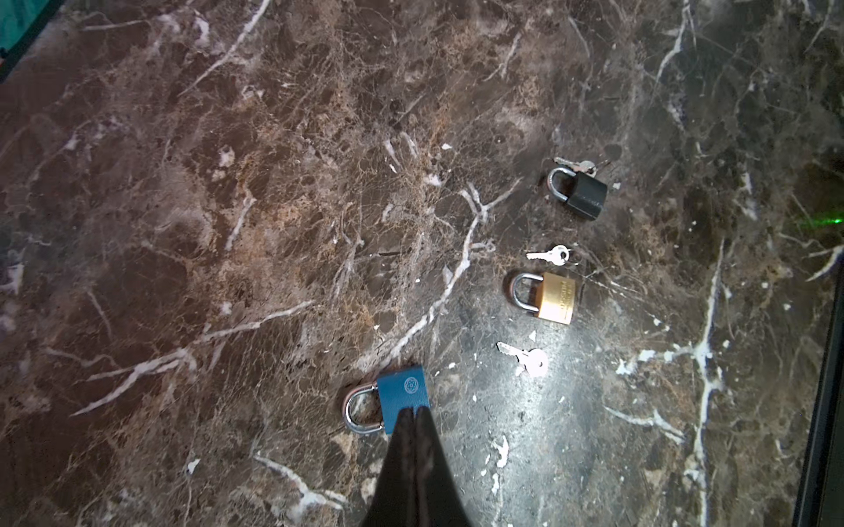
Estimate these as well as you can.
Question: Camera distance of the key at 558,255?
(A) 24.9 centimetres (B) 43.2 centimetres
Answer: A

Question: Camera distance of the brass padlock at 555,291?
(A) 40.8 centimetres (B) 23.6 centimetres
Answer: B

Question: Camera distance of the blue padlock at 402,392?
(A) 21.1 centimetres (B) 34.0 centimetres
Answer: A

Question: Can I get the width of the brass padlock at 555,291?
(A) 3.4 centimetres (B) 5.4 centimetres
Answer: A

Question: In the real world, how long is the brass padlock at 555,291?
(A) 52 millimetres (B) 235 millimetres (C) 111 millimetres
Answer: A

